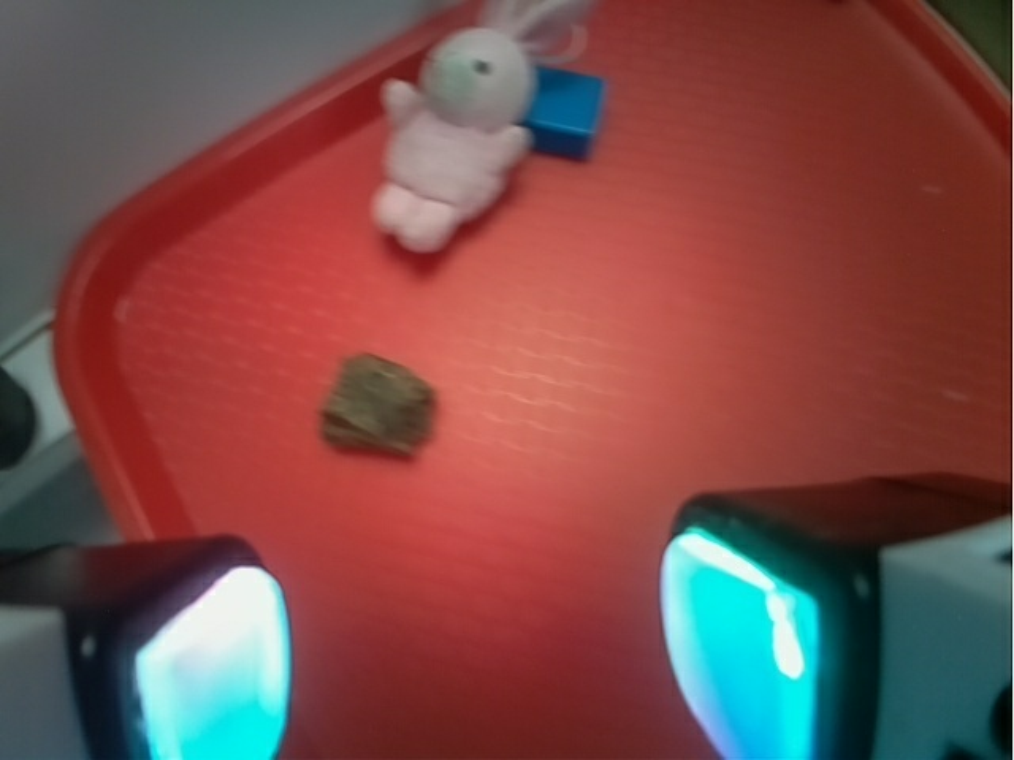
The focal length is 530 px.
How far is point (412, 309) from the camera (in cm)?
19.3
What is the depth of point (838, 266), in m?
0.192
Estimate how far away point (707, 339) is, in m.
0.187
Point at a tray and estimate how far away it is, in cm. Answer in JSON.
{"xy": [758, 296], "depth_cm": 19.1}
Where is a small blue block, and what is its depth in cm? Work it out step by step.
Pixel: (564, 114)
Edges: (554, 155), (572, 73)
Size in the image = √((572 − 554)² + (155 − 73)²) = 84 px
Actual size ≈ 3.3 cm
Depth = focal length × actual size ÷ size in the image = 530 × 3.3 ÷ 84 = 20.8 cm
